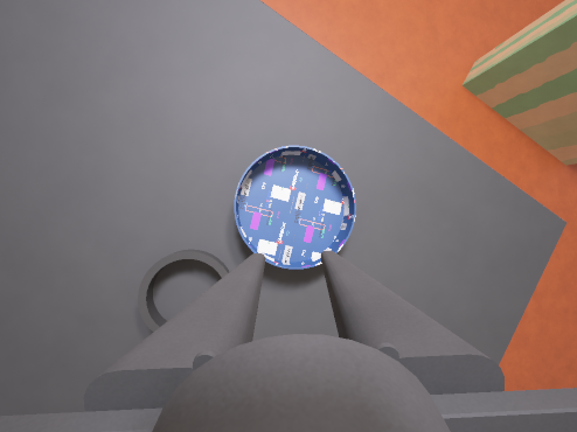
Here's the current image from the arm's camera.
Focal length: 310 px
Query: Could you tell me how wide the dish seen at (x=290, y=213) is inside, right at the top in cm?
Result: Roughly 12.5 cm.
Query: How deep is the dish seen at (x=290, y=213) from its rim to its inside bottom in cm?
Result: Roughly 2.6 cm.
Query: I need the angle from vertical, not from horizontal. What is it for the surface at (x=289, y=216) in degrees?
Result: Roughly 90 degrees.
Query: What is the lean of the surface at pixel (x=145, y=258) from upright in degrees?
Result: Roughly 90 degrees.
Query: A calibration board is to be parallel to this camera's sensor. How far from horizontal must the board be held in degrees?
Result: Roughly 9 degrees.
